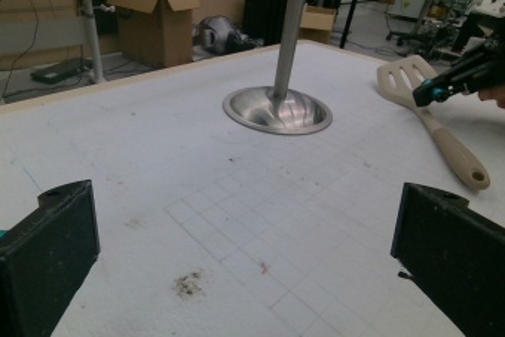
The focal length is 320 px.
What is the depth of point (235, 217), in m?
0.27
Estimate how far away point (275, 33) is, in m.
2.65
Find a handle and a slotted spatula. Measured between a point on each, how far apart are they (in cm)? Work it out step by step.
Handle: at (468, 169), depth: about 32.3 cm
Slotted spatula: at (401, 74), depth: about 52.3 cm
Gap in the image plane: about 16.8 cm
Depth gap = 52.3 - 32.3 = 20.0 cm
Total distance = sqrt(gap in the image plane^2 + depth gap^2) = sqrt(16.8^2 + 20.0^2) = 26.1 cm
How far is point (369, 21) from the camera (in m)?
3.77
